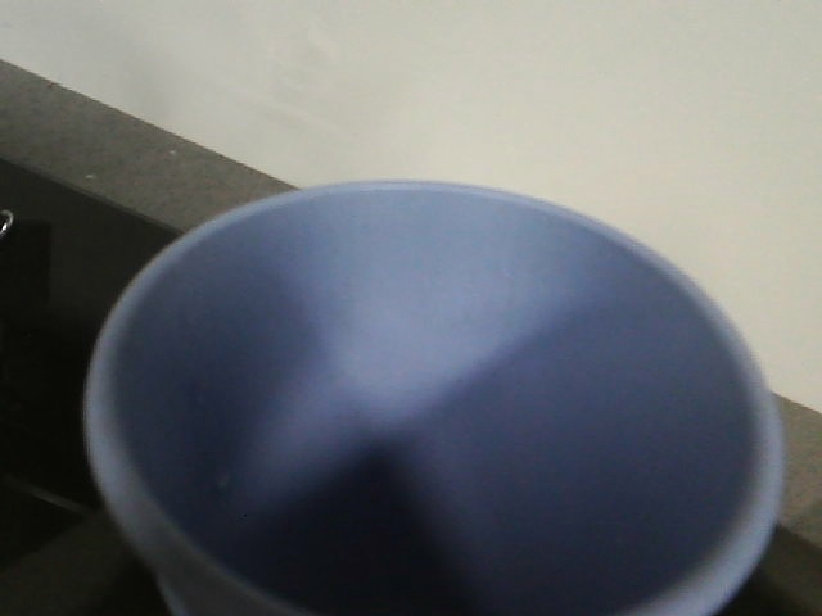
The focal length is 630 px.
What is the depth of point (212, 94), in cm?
44.9
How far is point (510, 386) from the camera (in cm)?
13.1
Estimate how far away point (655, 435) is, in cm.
8.8
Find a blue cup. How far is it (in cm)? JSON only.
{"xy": [387, 398], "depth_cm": 13.6}
